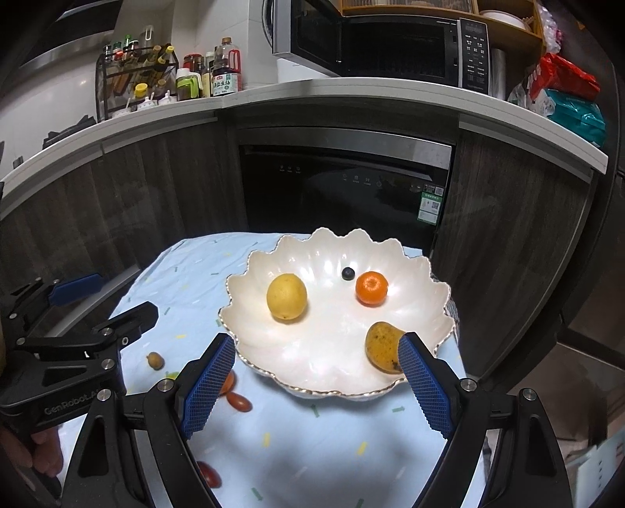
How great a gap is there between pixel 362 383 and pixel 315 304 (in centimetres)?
14.2

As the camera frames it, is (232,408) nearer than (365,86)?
Yes

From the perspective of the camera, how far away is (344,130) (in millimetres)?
462

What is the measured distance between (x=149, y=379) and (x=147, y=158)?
520 millimetres

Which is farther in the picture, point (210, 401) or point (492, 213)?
point (492, 213)

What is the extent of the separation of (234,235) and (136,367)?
1.168 feet

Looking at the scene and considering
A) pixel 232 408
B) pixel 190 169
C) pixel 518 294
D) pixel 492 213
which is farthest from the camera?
pixel 190 169

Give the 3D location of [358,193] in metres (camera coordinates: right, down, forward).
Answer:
(0.097, -0.176, 0.535)

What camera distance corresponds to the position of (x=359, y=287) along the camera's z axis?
338 millimetres

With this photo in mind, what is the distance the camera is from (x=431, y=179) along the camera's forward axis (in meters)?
0.424

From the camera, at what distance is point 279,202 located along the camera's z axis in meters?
0.684

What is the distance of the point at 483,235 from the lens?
41.6cm

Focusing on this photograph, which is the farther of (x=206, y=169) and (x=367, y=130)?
(x=206, y=169)

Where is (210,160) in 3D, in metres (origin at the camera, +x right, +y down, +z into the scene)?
(-0.321, -0.330, 0.628)

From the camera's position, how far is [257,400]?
0.236m

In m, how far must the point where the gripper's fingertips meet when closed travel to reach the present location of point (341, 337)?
0.183

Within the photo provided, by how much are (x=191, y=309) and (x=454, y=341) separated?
393 mm

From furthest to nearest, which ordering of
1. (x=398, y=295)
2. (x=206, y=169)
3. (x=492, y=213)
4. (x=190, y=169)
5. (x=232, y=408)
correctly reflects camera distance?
1. (x=206, y=169)
2. (x=190, y=169)
3. (x=492, y=213)
4. (x=398, y=295)
5. (x=232, y=408)

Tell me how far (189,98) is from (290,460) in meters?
1.008

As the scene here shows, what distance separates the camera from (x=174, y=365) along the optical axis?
0.261 meters

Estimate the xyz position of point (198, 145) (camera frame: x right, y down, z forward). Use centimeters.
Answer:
(-34.1, -35.6, 57.0)

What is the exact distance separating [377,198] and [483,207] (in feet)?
0.780

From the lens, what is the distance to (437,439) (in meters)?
0.182

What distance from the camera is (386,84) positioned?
334 millimetres

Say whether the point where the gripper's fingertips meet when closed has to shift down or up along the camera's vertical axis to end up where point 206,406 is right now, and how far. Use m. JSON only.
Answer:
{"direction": "down", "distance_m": 0.018}

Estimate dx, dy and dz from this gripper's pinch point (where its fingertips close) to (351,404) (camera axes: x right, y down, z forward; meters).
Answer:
(0.037, 0.111, 0.102)

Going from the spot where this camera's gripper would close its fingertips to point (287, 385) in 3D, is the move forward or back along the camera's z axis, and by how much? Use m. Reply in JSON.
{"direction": "forward", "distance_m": 0.053}
